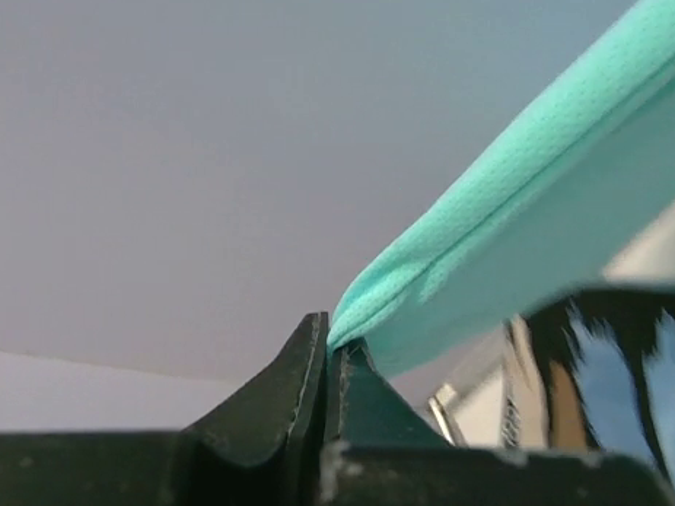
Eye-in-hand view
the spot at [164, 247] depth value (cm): 45.3
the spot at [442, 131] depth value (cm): 44.6
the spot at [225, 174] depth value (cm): 42.2
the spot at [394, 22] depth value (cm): 37.5
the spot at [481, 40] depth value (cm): 40.1
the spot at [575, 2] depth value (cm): 39.8
